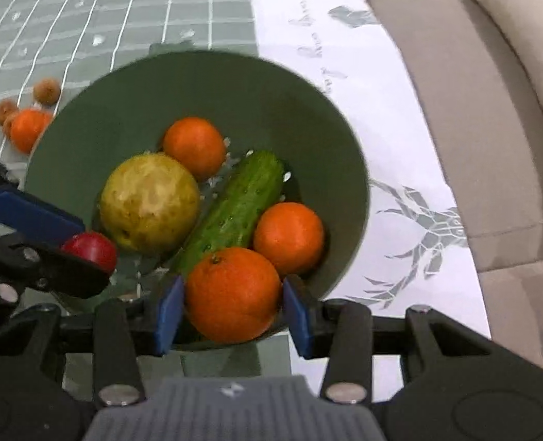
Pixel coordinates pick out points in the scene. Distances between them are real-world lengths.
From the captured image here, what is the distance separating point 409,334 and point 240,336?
68 mm

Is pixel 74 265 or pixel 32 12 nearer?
pixel 74 265

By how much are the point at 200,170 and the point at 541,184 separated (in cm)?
33.7

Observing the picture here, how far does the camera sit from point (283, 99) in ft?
0.822

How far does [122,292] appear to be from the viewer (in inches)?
9.60

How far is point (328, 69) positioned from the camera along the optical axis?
358mm

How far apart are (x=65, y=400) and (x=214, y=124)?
0.255 m

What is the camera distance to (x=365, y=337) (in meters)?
0.081

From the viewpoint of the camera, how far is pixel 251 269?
14.0 cm

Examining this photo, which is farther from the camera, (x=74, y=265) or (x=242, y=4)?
(x=242, y=4)

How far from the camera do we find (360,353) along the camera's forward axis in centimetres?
7.4

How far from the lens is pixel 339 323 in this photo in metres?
0.090

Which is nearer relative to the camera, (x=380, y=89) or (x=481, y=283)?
(x=481, y=283)

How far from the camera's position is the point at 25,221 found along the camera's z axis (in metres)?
0.147

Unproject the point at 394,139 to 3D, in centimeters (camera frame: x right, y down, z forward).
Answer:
(11.0, -7.0, 32.6)

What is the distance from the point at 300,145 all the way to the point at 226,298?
0.151 metres

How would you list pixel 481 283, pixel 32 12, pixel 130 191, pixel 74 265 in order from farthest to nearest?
pixel 32 12, pixel 481 283, pixel 130 191, pixel 74 265

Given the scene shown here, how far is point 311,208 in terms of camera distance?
25.3 centimetres

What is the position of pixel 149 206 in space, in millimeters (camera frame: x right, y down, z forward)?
(-69, -7, 213)

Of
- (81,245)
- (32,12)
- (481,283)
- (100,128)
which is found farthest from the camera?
(32,12)

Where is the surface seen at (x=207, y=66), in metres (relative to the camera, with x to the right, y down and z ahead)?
(-0.043, -0.106, 0.248)

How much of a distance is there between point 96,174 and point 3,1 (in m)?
0.422

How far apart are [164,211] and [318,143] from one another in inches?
4.18
